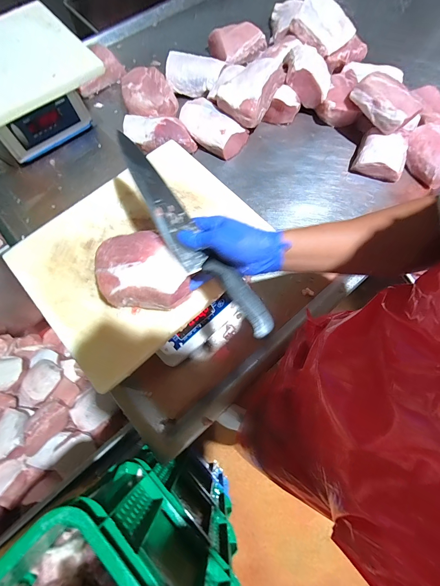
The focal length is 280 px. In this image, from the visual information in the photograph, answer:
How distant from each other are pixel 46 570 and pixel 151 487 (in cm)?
20.5

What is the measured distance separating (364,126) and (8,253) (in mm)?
919

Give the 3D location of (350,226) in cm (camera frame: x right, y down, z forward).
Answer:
(16.4, -8.4, 34.8)

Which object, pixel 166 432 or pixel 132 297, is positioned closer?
pixel 132 297

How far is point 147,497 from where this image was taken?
55.0cm

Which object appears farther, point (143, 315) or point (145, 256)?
point (143, 315)

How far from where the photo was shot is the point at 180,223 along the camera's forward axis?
0.389 m

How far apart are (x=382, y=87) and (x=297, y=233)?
642mm

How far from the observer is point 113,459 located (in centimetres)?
100.8

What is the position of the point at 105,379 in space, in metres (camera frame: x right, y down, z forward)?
(-0.166, 0.126, 0.402)

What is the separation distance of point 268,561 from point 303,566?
144mm

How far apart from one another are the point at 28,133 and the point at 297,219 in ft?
2.358

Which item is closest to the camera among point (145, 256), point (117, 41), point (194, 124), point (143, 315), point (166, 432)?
point (145, 256)

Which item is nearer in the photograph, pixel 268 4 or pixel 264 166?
pixel 264 166

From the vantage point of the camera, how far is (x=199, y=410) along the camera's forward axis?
1.835 feet

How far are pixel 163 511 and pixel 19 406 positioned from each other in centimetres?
71.7

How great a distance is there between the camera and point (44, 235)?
0.489 meters

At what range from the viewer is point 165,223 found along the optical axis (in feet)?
1.266

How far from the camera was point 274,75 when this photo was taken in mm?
745

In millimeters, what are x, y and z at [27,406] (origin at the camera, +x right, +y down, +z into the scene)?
(-678, 399, 975)

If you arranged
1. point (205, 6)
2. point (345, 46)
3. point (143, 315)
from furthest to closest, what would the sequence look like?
point (205, 6) → point (345, 46) → point (143, 315)

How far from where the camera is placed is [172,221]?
0.389 m

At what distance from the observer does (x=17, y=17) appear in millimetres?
719
